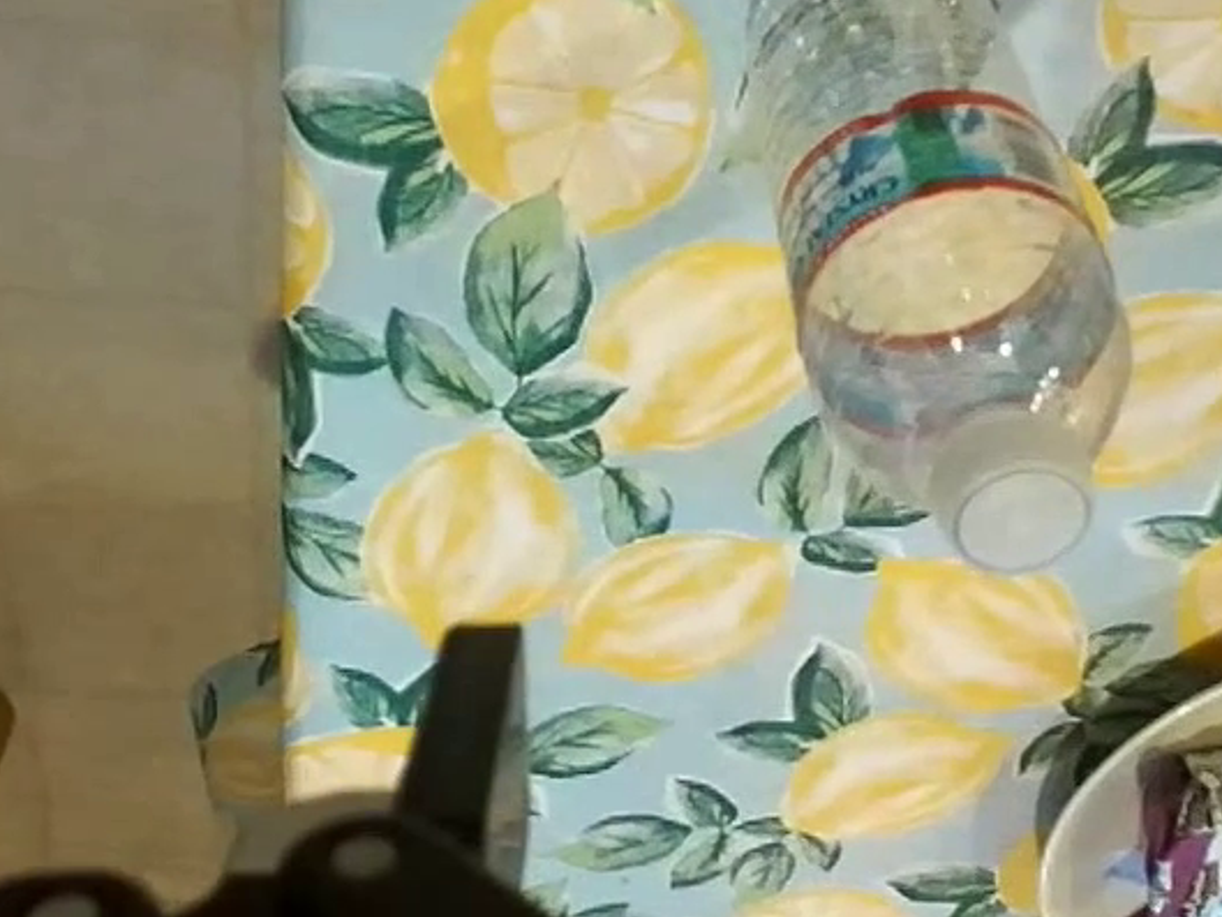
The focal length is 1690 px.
Would cropping away the left half of the photo leave the bottle at [964, 340] in it?
A: yes
B: no
Answer: A
If objects were handed over in order from the top of the image to the bottom, which of the bottle at [964, 340] or the white cap at [1003, 479] would be handed over first?
A: the bottle
B: the white cap
Answer: A
